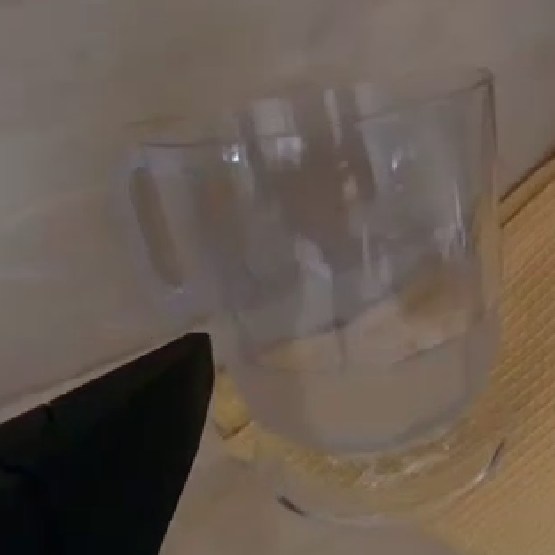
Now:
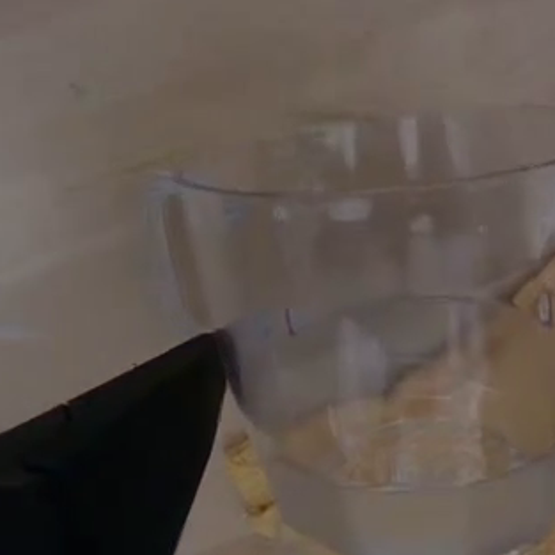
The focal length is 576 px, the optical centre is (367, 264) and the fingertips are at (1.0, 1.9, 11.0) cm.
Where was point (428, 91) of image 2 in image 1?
[378, 70]
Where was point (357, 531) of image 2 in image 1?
[310, 413]
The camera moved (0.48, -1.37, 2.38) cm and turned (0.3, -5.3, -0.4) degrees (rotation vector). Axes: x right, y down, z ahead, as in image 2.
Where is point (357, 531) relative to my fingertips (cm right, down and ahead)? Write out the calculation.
Same point in image 1: (310, 413)
Lens distortion: small
With the camera's turn undone = (310, 413) rotated by (-0.3, 5.3, 0.4) degrees = (362, 415)
Shift in y = 415 − 531 = -116 px
Pixels from centre = 415 − 264 = 151 px
Depth = (focal length × move down − pixels from centre × move ahead) / shift = (576 × (-1.37) − 151 × 2.38) / (-116) = (-789.12 − 359.38) / (-116) = -1148.5 / (-116) = 9.9 cm
Right of the camera = (x − centre x) × depth / focal length = (357 − 367) × 9.9 / 576 = -0.2 cm
Down from the camera = (y − centre y) × depth / focal length = (531 − 264) × 9.9 / 576 = 4.6 cm
Offset = (right, down, depth) − fingertips = (-0.2, 4.6, 9.9) − (1.0, 1.9, 11.0) = (-1.2, 2.7, -1.1) cm
Would closing now pinch that exact spot? no
